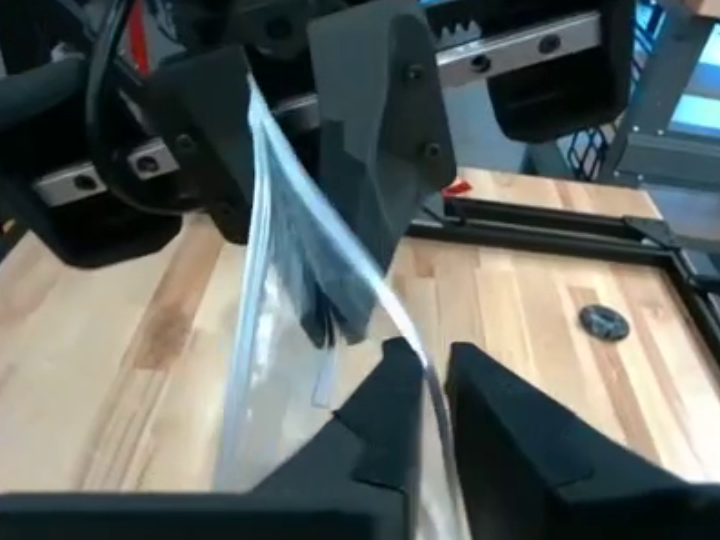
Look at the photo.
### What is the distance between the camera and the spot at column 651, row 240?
715 millimetres.

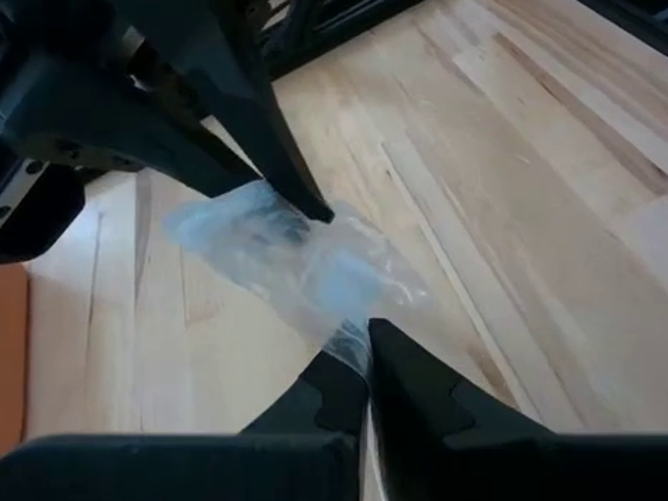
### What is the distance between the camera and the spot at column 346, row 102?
425 millimetres.

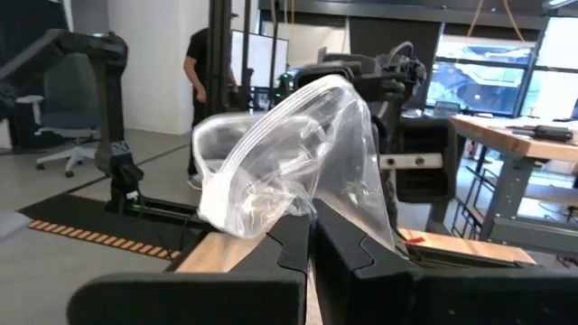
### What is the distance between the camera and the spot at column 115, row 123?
674 millimetres.

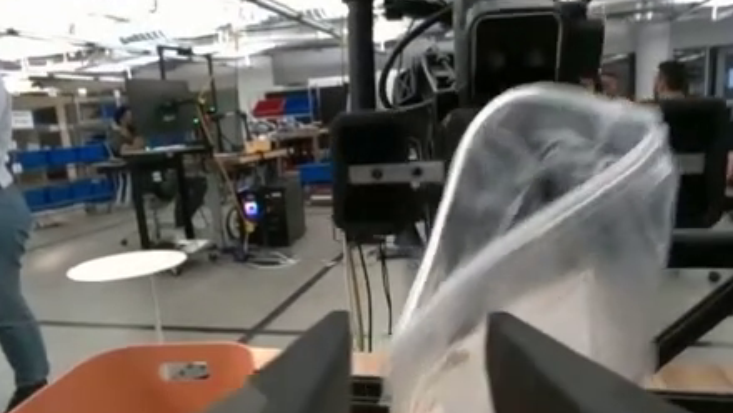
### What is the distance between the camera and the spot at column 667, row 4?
4727 millimetres.

